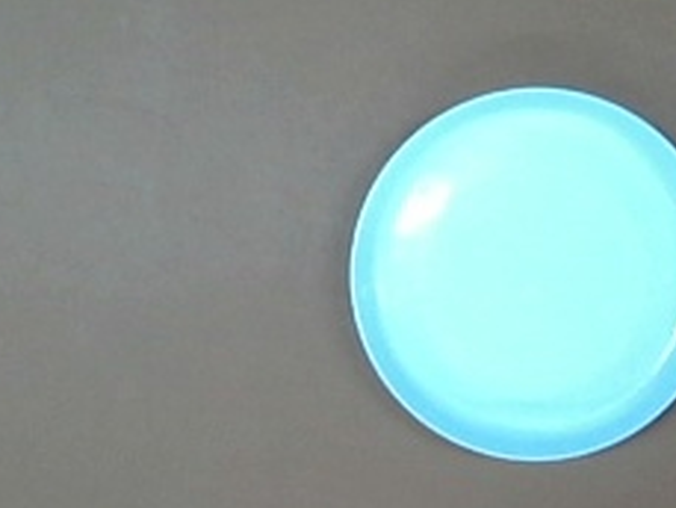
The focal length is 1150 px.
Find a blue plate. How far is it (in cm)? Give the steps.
Position in the image: (535, 276)
Endpoints: (537, 90), (537, 459)
Size in the image = 459 - 90 = 369 px
Actual size ≈ 18.4 cm
Depth = focal length * actual size / size in the image = 1150 * 18.4 / 369 = 57.3 cm
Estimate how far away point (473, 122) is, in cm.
57.2
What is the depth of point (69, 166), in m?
0.59
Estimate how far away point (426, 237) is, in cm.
58.4
